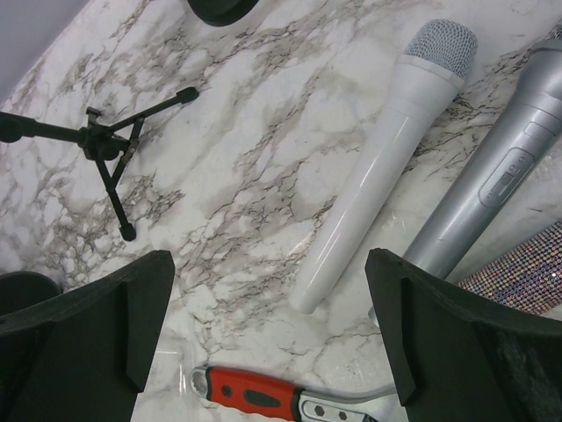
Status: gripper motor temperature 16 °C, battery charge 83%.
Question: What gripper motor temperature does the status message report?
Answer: 16 °C

Question: Guess how far the silver microphone seen at (492, 176) is from the lens. [meters] Answer in a sentence.
Answer: I'd say 0.206 meters.

Question: distance between the white microphone seen at (386, 167) and the point at (132, 67) (meters)? Tell me briefly.
Answer: About 0.367 meters apart.

Question: In this picture, how far from the camera is the white microphone seen at (386, 167) (meters)? Tell me briefly.
Answer: Approximately 0.242 meters.

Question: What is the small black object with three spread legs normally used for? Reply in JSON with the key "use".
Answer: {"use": "holding a device such as a camera or phone steady"}

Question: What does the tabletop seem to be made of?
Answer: It looks like marble or a marble-patterned material.

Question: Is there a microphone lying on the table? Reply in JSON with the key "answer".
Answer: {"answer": "yes"}

